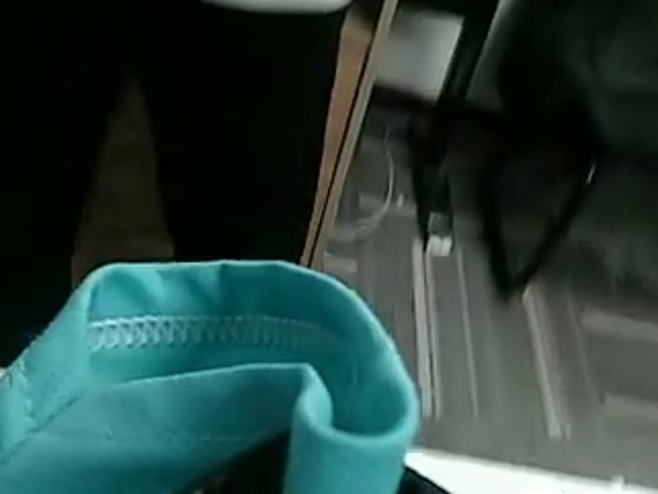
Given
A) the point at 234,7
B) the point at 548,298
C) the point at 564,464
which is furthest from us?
the point at 548,298

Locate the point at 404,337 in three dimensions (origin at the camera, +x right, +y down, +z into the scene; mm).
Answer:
(140, 167, 1699)

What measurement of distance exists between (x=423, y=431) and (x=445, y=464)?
3.347ft

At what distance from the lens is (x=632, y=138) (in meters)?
1.626

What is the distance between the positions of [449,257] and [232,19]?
1.151m

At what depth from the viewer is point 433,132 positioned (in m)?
2.176

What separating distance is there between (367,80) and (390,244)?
66.9cm

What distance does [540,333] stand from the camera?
179.2cm

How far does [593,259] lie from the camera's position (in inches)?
79.89

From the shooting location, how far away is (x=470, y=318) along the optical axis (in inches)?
70.16

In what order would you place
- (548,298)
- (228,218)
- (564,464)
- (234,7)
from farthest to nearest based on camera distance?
(548,298) > (564,464) > (228,218) > (234,7)

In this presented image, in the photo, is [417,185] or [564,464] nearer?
[564,464]

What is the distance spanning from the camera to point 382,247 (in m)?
1.897

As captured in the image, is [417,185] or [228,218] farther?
[417,185]

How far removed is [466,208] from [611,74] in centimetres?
44.1

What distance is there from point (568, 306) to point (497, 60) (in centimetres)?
59.8

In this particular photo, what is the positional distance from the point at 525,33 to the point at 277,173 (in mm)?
1172

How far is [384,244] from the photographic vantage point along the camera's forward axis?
1906 mm

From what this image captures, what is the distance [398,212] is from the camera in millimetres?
2002

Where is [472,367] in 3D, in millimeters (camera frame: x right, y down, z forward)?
(264, 222, 1677)

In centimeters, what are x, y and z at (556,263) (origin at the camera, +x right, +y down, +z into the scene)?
(49.4, 3.5, 198.6)

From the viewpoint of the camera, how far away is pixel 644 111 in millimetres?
1702

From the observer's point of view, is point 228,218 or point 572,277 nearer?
point 228,218
